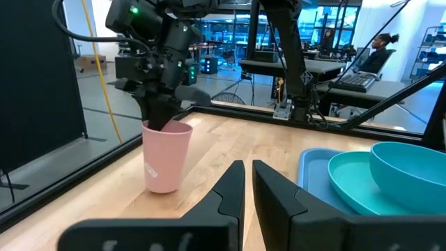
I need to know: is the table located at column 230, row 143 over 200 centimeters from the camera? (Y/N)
N.
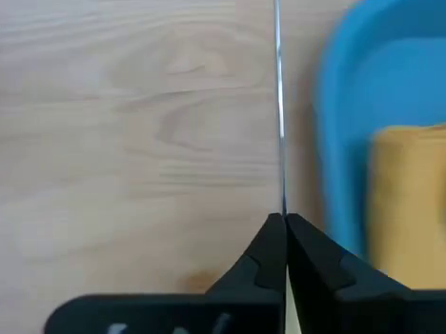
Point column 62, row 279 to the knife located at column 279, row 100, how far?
About 13.7 centimeters.
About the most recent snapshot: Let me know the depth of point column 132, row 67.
About 16.2 centimeters.
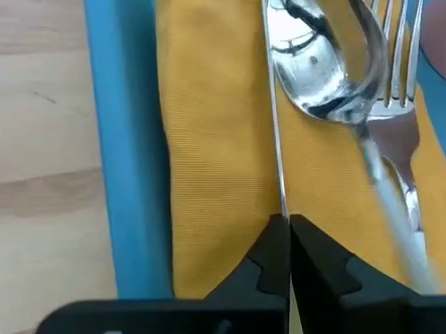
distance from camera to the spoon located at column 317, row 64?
About 12.3 centimeters.
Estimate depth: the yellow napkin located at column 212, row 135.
About 11.4 centimeters.
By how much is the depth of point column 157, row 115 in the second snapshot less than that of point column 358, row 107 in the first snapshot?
88.6 centimeters.
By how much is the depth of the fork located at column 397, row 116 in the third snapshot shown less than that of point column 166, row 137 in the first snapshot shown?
22.9 centimeters.
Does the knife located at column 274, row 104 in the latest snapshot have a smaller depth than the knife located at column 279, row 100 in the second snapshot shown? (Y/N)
Y.
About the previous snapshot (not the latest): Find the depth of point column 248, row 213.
About 15.5 centimeters.
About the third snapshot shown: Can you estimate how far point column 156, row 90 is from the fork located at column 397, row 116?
About 9.8 centimeters.
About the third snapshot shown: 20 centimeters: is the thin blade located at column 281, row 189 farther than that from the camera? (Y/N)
N.
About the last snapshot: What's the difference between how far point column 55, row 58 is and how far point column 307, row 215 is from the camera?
About 2.2 centimeters.
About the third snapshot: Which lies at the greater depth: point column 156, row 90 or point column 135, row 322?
Point column 156, row 90.
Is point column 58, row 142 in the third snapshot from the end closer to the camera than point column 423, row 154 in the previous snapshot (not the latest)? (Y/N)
N.
